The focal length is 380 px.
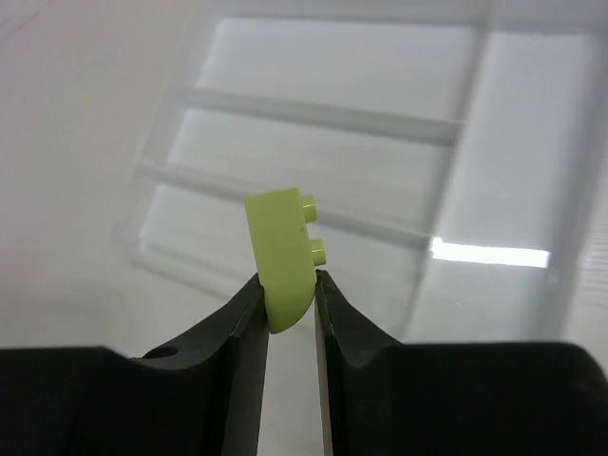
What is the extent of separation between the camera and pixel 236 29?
0.38 m

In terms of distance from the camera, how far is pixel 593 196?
0.796 ft

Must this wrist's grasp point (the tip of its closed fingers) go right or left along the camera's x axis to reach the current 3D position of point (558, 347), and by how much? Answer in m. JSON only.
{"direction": "right", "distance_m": 0.028}

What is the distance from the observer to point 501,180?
26.3 cm

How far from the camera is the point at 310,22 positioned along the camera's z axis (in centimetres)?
34.7

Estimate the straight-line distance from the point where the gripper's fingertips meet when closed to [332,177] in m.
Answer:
0.17

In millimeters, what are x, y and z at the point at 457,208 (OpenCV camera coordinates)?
(109, -16, 269)

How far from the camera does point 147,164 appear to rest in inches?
14.79

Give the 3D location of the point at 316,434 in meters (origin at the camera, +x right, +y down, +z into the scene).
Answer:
(0.008, 0.148, 0.271)

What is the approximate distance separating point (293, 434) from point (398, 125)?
24.7 centimetres

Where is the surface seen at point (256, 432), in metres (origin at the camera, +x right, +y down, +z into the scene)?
(-0.015, 0.062, 0.114)

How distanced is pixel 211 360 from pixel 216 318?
0.103 ft

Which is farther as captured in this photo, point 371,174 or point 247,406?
point 371,174

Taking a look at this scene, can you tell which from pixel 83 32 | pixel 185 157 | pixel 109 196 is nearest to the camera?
pixel 185 157

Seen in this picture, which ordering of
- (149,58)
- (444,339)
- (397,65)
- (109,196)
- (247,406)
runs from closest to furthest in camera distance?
(247,406), (444,339), (397,65), (109,196), (149,58)

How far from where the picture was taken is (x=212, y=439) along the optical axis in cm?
6.8

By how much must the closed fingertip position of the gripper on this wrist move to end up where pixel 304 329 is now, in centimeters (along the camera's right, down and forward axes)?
(0.4, 5.7, 14.1)

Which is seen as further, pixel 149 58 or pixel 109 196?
pixel 149 58

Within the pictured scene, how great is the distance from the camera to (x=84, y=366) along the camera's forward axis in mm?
34

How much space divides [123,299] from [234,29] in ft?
0.94

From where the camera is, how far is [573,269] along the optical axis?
23.8cm

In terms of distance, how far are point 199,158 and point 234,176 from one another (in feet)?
0.15

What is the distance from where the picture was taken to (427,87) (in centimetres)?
29.5

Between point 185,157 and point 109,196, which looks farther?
point 109,196

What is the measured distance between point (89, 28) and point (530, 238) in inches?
20.90

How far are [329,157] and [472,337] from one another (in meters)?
0.17

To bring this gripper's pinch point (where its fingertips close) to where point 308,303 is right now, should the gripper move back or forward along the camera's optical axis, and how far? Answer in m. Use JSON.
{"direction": "back", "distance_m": 0.020}
